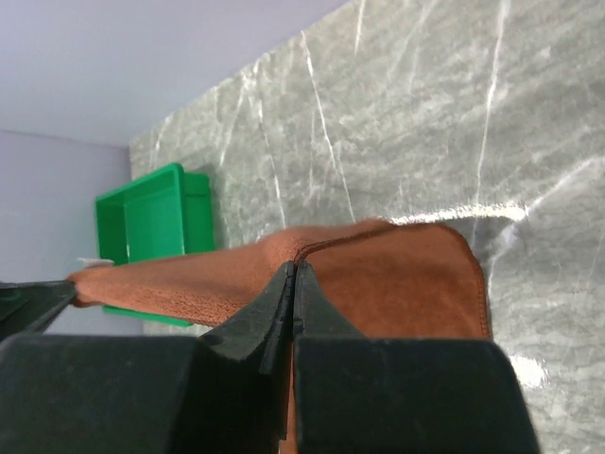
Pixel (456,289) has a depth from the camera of 299 mm.
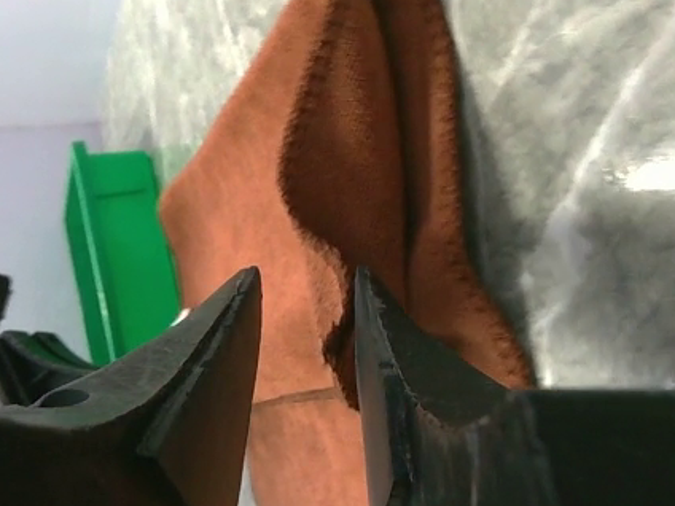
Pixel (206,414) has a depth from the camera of 96 mm.
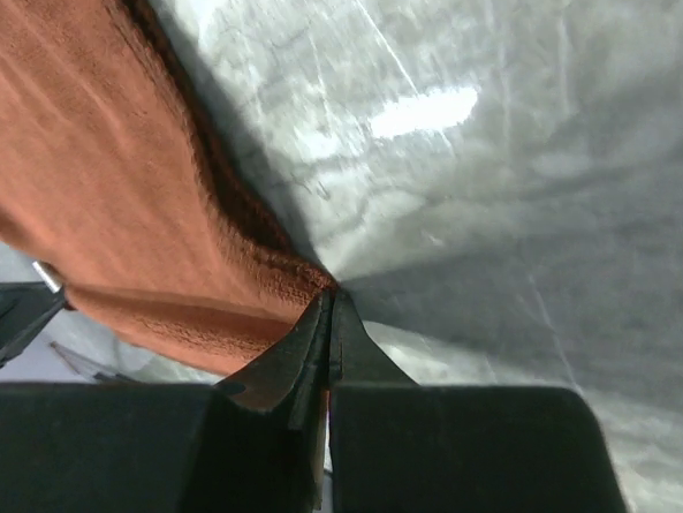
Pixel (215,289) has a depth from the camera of 186 mm.
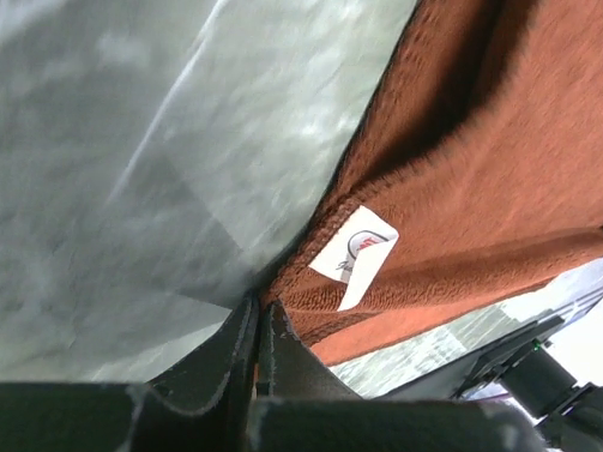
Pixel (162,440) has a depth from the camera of 41 mm.
